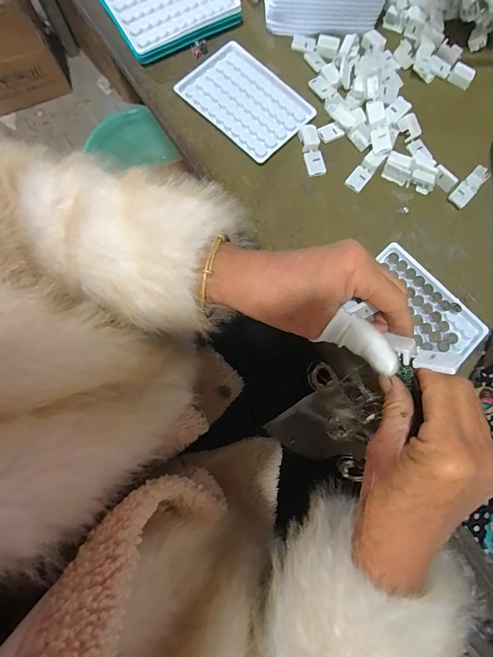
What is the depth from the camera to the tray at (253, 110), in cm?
38.6
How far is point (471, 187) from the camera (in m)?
0.382
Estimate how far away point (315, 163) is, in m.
0.377
